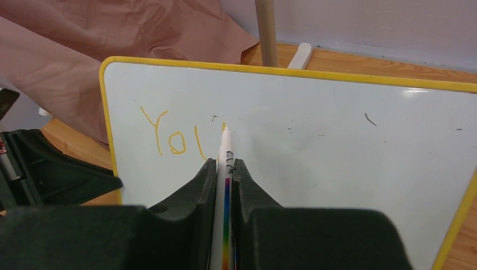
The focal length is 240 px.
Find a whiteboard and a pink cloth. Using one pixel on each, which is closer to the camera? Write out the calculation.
Whiteboard: at (350, 144), depth: about 19.6 cm
Pink cloth: at (60, 35), depth: about 30.6 cm
Compare the depths: 19.6 < 30.6
Answer: whiteboard
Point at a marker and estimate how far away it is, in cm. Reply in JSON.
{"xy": [223, 253], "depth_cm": 10.1}
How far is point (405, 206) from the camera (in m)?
0.20
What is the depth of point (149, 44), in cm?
48.4
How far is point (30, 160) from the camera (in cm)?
25.5
